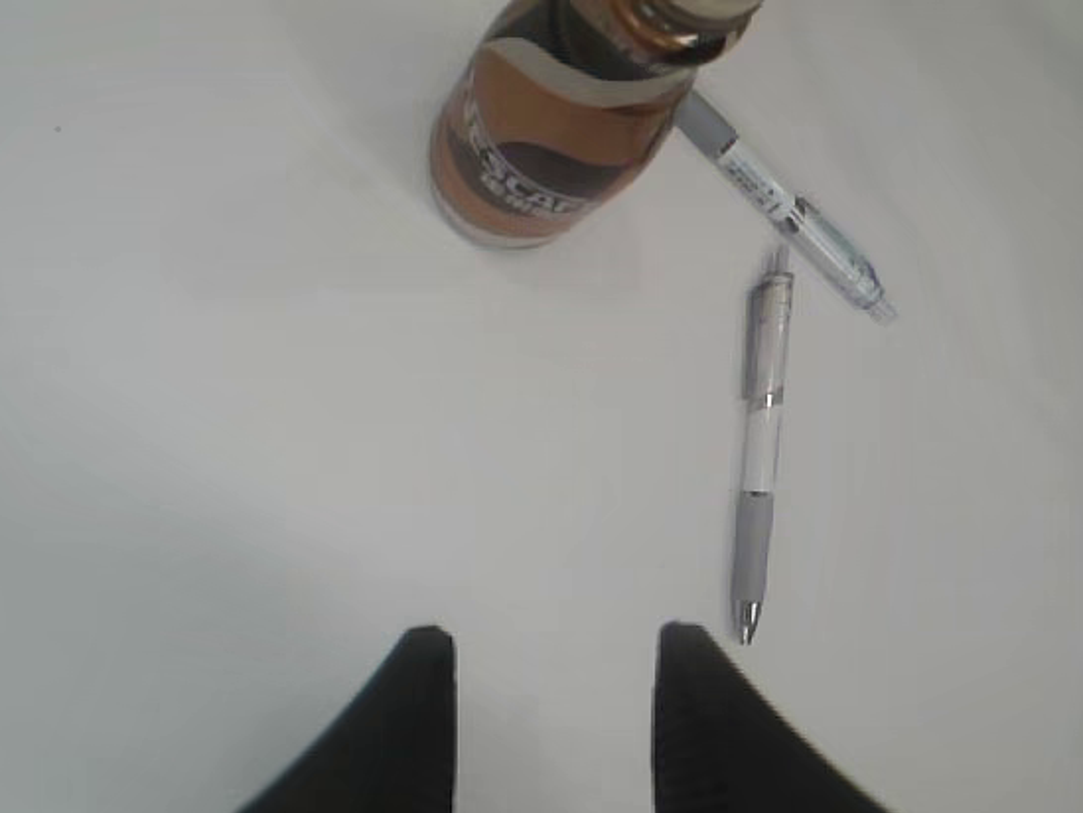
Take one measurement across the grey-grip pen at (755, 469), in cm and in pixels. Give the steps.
Actual size ≈ 14.5 cm
Endpoints: (741, 638), (774, 258)
Size in the image = √((774 − 741)² + (638 − 258)²) = 381 px
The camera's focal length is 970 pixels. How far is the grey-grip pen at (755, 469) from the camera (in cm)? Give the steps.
Distance from the camera = focal length × actual size ÷ size in the image = 970 × 14.5 ÷ 381 = 36.9 cm
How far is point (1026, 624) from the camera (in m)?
0.404
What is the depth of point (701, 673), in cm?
10.3
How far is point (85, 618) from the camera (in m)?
0.289
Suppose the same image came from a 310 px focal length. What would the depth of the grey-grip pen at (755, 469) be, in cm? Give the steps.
Distance from the camera = focal length × actual size ÷ size in the image = 310 × 14.5 ÷ 381 = 11.8 cm
